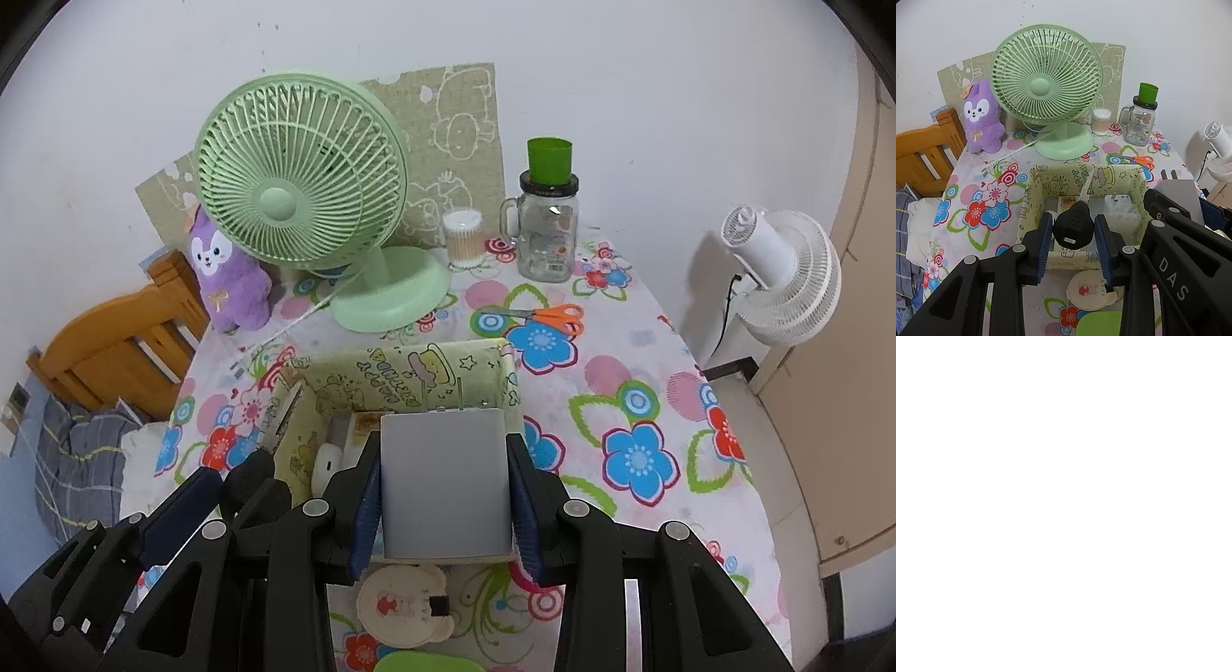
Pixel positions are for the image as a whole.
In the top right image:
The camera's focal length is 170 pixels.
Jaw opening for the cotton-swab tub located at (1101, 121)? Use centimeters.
5.6 cm.
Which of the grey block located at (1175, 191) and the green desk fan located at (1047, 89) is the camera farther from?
The green desk fan.
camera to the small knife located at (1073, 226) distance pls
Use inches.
4.6 in.
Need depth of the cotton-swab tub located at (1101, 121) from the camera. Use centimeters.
47.4 cm.
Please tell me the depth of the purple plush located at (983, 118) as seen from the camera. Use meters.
0.393 m.
